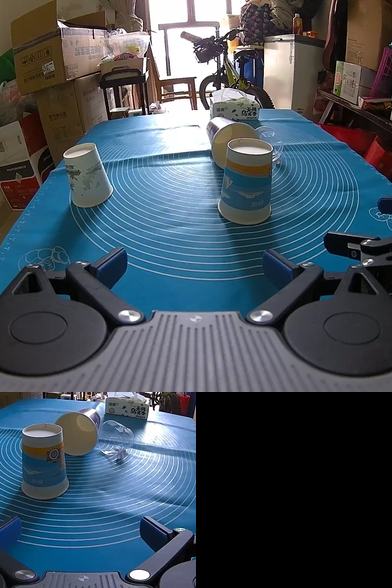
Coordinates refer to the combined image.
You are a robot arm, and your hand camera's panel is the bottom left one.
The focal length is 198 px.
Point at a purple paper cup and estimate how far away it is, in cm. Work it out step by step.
Position in the image: (80, 431)
Edge pixels: (74, 411), (88, 452)
Size in pixels = √((88 − 74)² + (452 − 411)²) = 43 px
Actual size ≈ 7.8 cm
Depth = focal length × actual size / size in pixels = 198 × 7.8 / 43 = 35.9 cm
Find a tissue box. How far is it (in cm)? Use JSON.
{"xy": [127, 408], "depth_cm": 55.7}
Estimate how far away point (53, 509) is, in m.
0.250
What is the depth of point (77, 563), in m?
0.186
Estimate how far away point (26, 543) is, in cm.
20.4
